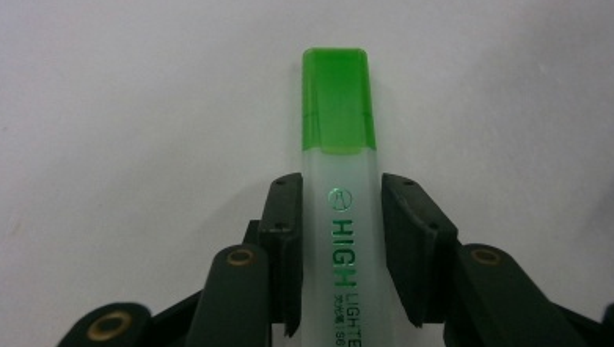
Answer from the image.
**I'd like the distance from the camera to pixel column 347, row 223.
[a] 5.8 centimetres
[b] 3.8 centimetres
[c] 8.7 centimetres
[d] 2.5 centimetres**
[c]

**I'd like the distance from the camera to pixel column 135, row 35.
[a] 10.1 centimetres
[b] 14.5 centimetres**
[b]

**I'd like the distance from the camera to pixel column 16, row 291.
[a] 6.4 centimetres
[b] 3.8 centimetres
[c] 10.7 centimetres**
[c]

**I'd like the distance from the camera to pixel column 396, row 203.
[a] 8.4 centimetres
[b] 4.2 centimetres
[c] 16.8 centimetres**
[a]

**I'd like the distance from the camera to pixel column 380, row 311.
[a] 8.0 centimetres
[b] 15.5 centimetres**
[a]

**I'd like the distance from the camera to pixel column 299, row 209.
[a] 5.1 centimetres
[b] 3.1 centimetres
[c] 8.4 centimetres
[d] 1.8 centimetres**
[c]

